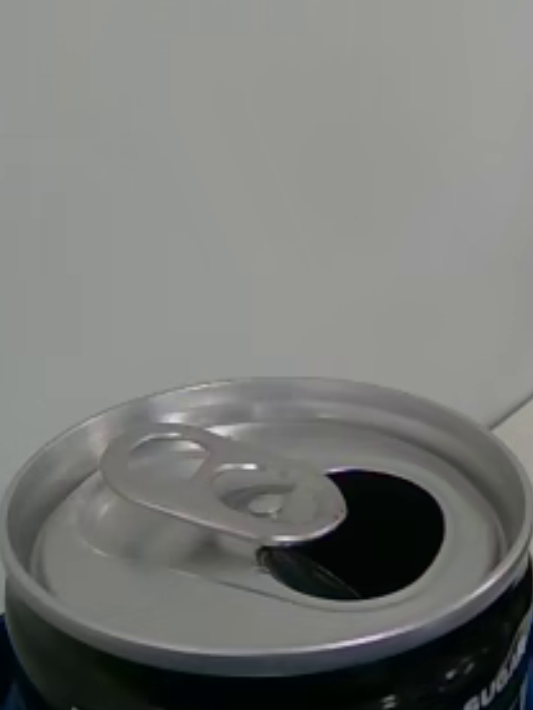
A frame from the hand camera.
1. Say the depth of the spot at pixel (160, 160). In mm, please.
approx. 263 millimeters
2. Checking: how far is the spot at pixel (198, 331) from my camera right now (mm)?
approx. 325 millimeters
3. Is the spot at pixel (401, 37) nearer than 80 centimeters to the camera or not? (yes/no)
yes
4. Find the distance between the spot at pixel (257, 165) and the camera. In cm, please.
approx. 29.5 centimeters
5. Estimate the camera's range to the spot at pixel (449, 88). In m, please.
approx. 0.349 meters
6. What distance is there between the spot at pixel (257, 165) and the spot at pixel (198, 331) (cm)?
approx. 6.0 centimeters
